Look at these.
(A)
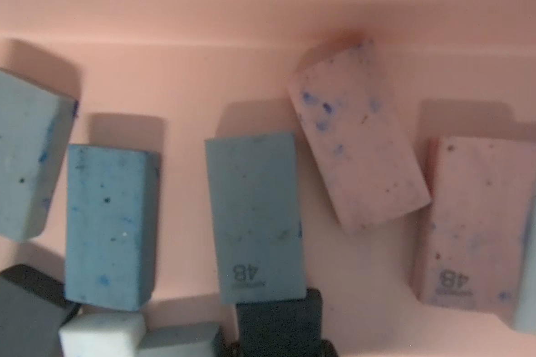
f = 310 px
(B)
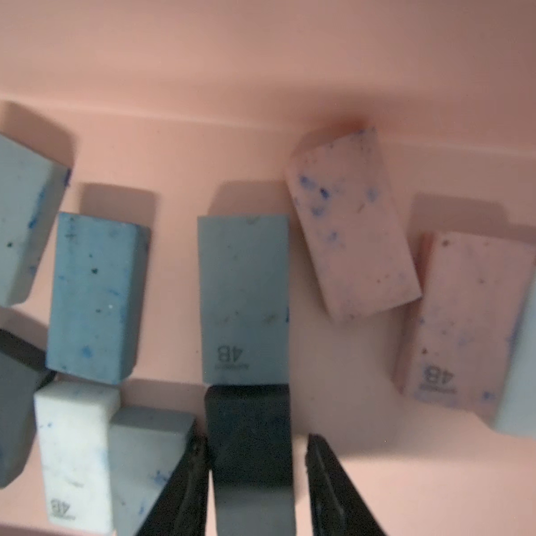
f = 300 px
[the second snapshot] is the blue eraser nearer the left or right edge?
Left.
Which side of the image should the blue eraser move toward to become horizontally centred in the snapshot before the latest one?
Right.
